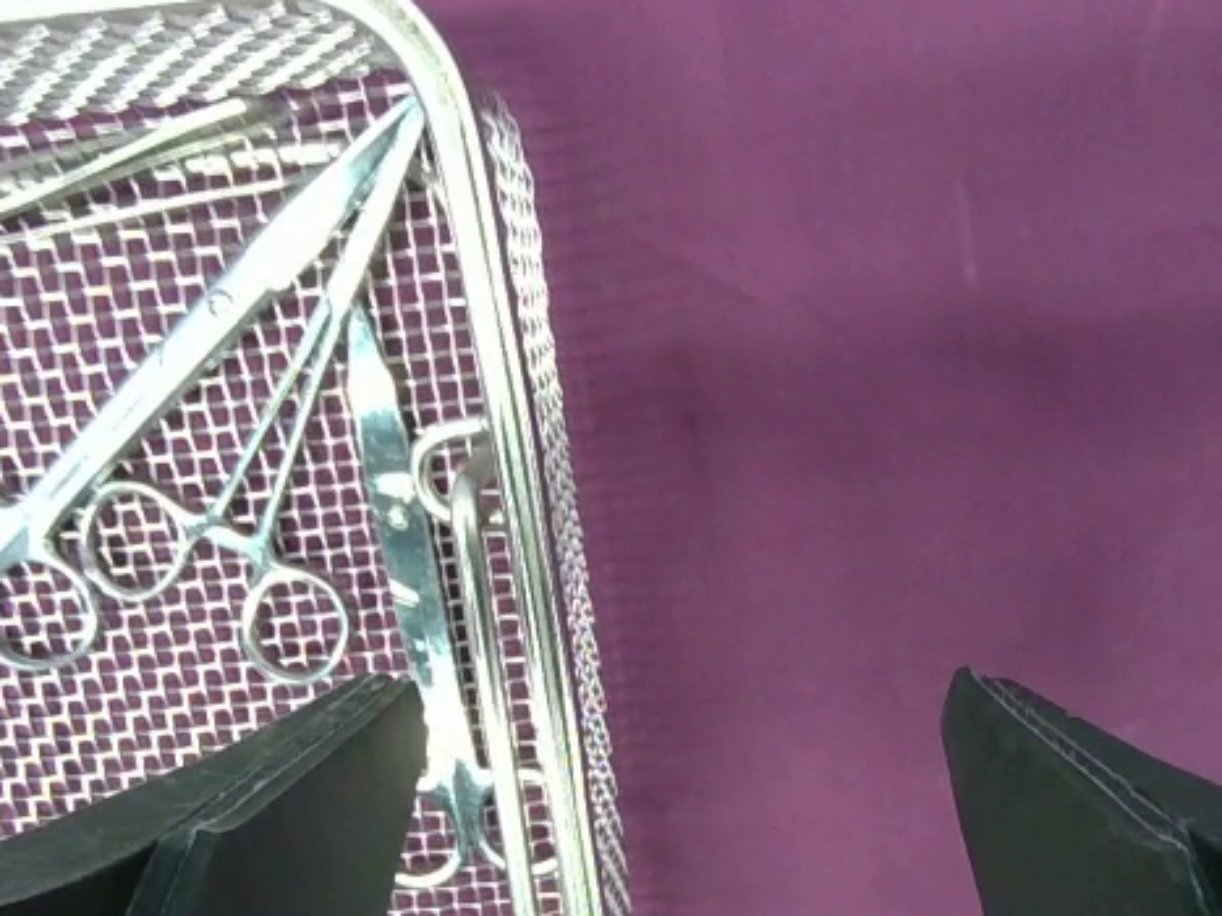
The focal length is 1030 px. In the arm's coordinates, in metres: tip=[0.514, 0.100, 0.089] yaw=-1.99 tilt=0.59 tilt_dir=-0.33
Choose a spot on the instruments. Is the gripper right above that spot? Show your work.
Instruments: at (187, 357)
Where the gripper would land: (680, 561)
Gap right in the picture ≈ -0.098 m
Gap up in the picture ≈ 0.044 m
Picture right, in the arm's axes = (cos(yaw), sin(yaw)) = (cos(-1.99), sin(-1.99)) = (-0.407, -0.913)
Picture up, in the arm's axes = (-sin(yaw), cos(yaw)) = (0.913, -0.407)
Move = gap right × picture right + gap up × picture up = -0.098 × (-0.407, -0.913) + 0.044 × (0.913, -0.407) = (0.080, 0.072) m
Target = tip + move = (0.514, 0.100) + (0.080, 0.072) = (0.594, 0.172) m
Distance to move = √(0.080² + 0.072²) = 0.108 m
Lined up (within 0.02 m)? 0.108 ≥ 0.02, so no
